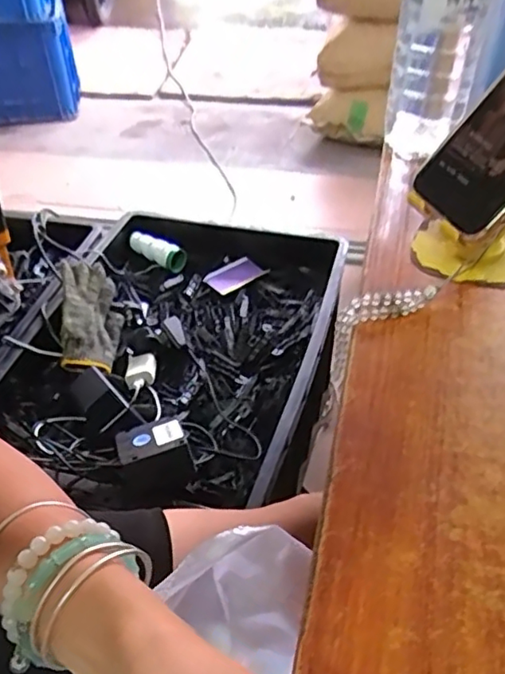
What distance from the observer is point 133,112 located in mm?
2391

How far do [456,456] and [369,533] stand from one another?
7.2cm

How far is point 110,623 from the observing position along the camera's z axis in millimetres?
191

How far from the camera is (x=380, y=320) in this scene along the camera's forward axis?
0.405 metres

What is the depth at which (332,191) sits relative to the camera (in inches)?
69.44

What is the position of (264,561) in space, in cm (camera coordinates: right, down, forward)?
(0.7, 14.0, 34.5)

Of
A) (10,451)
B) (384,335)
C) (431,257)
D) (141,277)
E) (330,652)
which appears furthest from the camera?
(141,277)

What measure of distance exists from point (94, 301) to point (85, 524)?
2.335 ft

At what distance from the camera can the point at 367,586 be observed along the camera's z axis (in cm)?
25.8

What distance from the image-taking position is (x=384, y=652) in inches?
9.21

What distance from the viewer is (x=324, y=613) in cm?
24.9

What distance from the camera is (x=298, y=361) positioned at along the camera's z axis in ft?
2.805

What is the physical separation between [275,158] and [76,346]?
137.8 centimetres

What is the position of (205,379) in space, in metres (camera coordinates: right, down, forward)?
(-0.069, 0.066, 0.856)

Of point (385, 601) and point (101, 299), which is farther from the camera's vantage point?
point (101, 299)

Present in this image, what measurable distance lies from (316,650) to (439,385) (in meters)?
0.182

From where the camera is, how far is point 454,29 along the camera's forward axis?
1.687 ft

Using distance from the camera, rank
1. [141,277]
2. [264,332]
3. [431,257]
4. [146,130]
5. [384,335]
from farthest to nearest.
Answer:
[146,130] → [141,277] → [264,332] → [431,257] → [384,335]

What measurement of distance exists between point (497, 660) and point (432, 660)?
2.8 centimetres

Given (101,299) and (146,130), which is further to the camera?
(146,130)

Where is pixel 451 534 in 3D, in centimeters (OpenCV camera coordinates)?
(9.9, 9.9, 27.8)

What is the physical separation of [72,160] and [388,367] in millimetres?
1842
